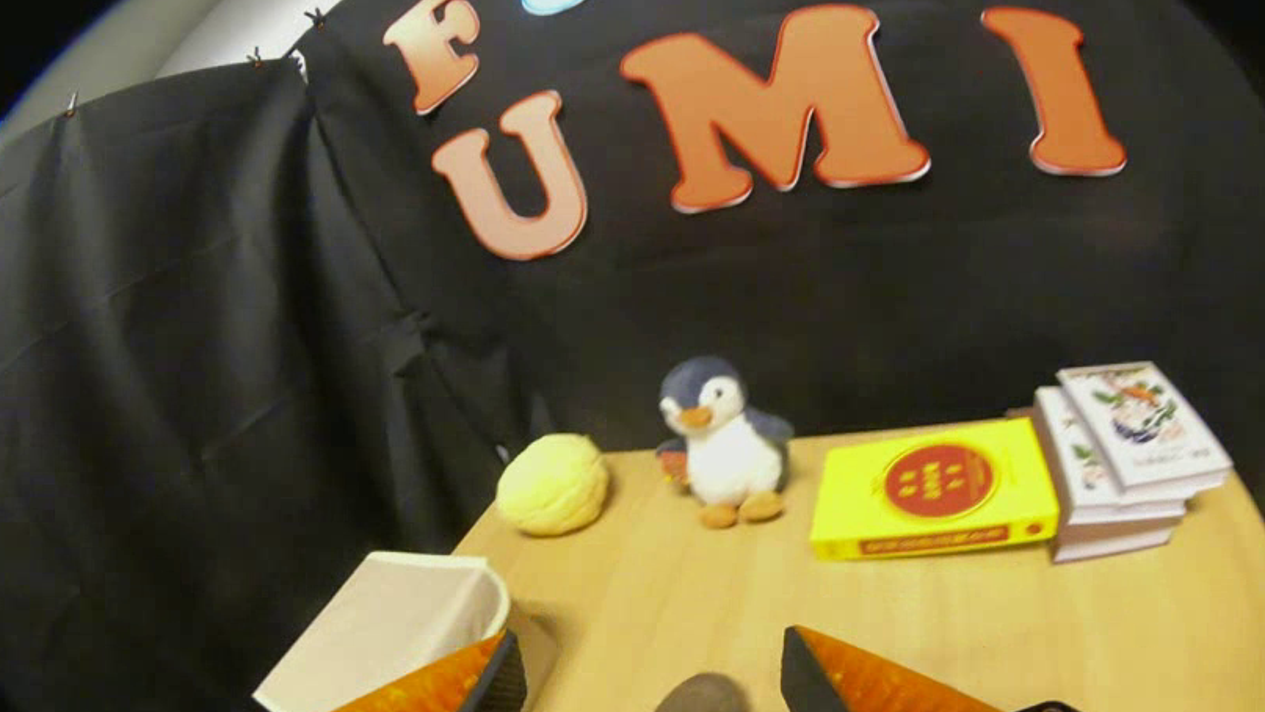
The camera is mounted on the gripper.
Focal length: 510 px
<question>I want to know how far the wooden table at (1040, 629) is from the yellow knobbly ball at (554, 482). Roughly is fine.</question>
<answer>25 inches.</answer>
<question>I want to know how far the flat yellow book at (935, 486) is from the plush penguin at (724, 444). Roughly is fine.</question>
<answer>10 inches.</answer>
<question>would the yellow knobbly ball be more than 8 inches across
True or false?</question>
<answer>False.</answer>
